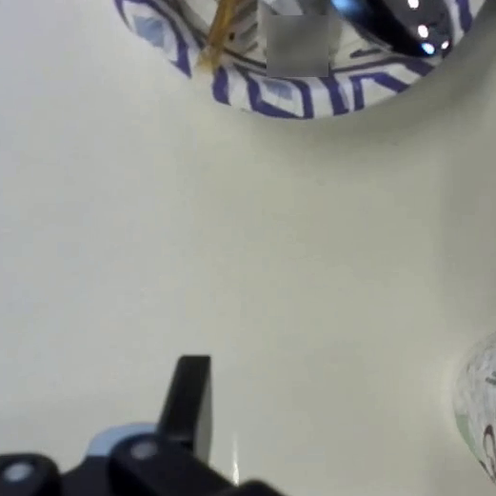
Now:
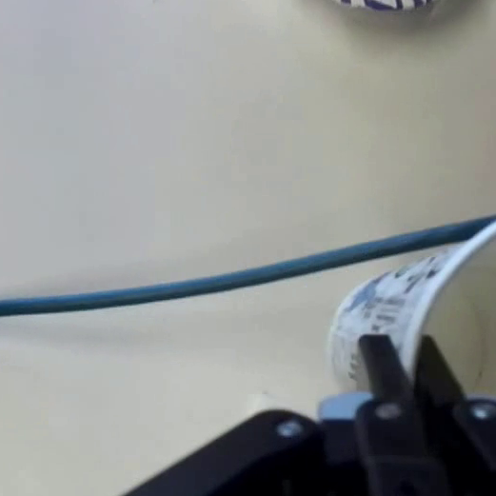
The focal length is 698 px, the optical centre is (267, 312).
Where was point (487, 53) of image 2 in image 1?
[469, 168]
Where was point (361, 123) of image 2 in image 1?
[247, 257]
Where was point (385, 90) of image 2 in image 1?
[293, 212]
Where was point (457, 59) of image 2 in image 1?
[417, 173]
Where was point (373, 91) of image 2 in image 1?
[275, 212]
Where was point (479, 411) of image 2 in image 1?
on the gripper
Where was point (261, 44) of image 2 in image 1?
[116, 125]
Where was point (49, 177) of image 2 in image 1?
out of view
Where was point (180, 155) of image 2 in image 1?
out of view
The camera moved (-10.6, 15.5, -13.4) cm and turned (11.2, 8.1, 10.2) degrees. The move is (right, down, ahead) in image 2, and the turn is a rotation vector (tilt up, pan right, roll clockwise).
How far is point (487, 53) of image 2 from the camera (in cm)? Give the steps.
In image 1: (469, 168)
Lens distortion: small
Without the rotation = (469, 168) rotated by (-11.2, -8.1, -10.2) degrees = (347, 285)
Shift in y = 285 - 53 = 232 px
Pixels from centre = 285 - 312 = -27 px
Depth = (focal length · move down - pixels from centre · move ahead) / shift = (698 · 15.5 - (-27) · (-13.4)) / 232 = (10819 - 361.8) / 232 = 10457.2 / 232 = 45.1 cm
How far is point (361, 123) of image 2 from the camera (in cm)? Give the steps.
In image 1: (247, 257)
Lens distortion: small
Without the rotation = (247, 257) rotated by (-11.2, -8.1, -10.2) degrees = (150, 407)
Shift in y = 407 - 123 = 284 px
Pixels from centre = 407 - 312 = 95 px
Depth = (focal length · move down - pixels from centre · move ahead) / shift = (698 · 15.5 - 95 · (-13.4)) / 284 = (10819 - (-1273)) / 284 = 12092 / 284 = 42.6 cm
